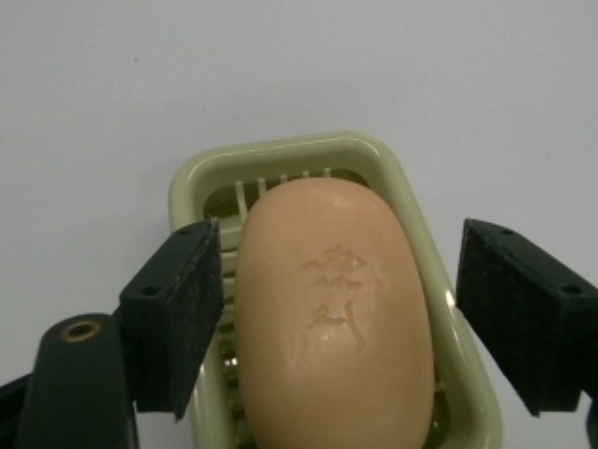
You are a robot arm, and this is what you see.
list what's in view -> A peach-orange bar of soap in a pale green slatted dish on a plain light surface, with two dark gripper jaws at the sides.
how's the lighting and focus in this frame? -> Lighting is dim but fairly even, and the image is a little soft.
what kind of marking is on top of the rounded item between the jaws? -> engraved characters
Say the depth of the spot at 512,143. -> 0.199 m.
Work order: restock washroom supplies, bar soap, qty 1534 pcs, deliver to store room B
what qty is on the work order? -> 1534 pcs
Give me the direct distance from the spot at 512,143 to the soap dish located at 389,169. -> 0.090 m.
Is the spot at 146,362 nearer to the camera than the spot at 58,75, or the other way round? -> The spot at 146,362.
Does the gap between the lens and the soap dish located at 389,169 exceed 0.07 m? (yes/no) -> Yes.
